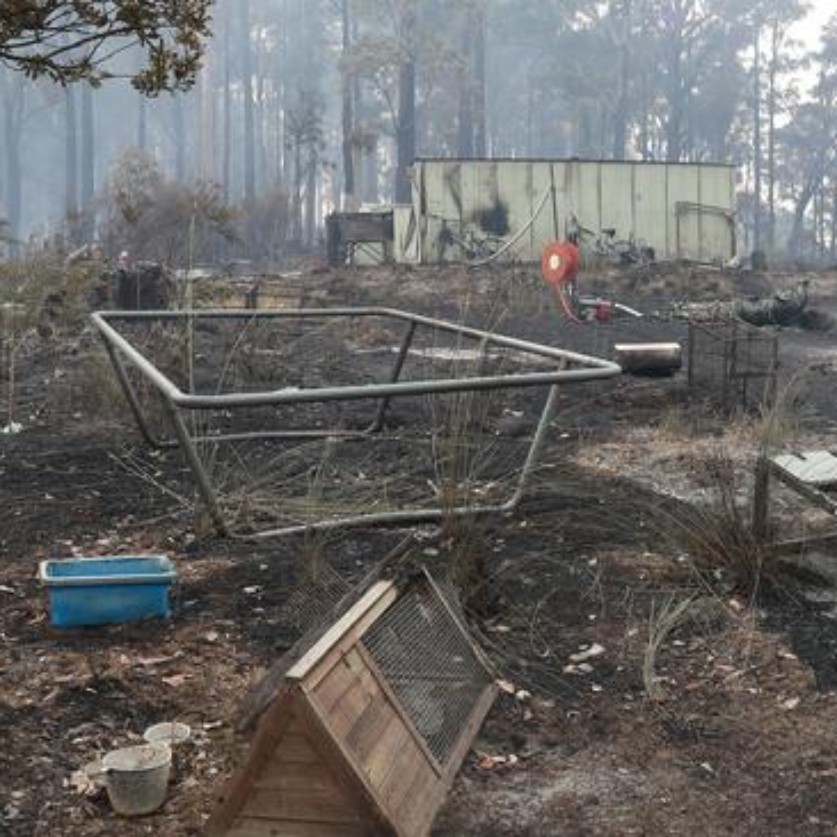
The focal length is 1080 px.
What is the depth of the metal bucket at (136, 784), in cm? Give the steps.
Opposite edges: (136, 744), (136, 816)
Physical size ≈ 18.4 cm
Apparent size = 816 - 744 = 72 px
Distance from the camera = focal length × physical size / apparent size = 1080 × 18.4 / 72 = 276.0 cm
